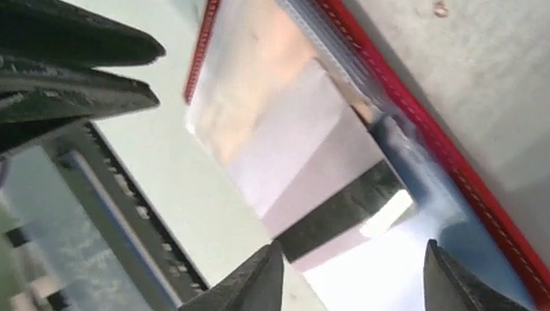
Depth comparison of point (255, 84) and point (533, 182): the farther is point (255, 84).
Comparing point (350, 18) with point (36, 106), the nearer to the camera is point (350, 18).
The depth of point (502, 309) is 3.4 inches.
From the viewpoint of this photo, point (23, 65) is 6.5 inches away.
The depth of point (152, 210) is 13.8 inches.
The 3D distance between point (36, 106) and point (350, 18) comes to 4.4 inches.
